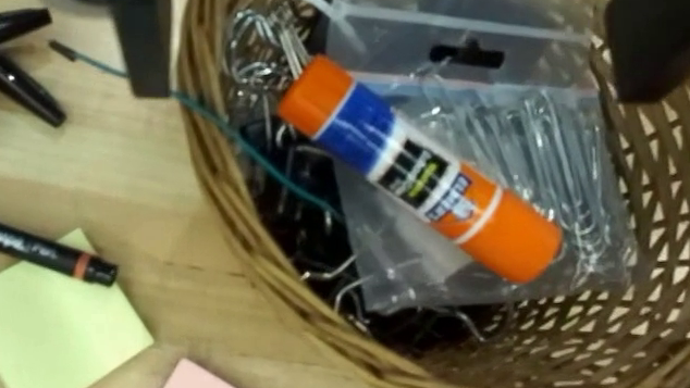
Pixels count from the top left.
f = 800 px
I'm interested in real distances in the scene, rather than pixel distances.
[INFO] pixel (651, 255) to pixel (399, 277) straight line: 10.6 cm
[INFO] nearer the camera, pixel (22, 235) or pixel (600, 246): Pixel (22, 235)
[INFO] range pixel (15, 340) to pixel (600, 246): 23.8 cm
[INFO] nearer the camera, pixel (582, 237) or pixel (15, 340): Pixel (15, 340)
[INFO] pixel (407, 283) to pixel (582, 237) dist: 7.7 cm
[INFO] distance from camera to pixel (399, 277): 32.3 cm
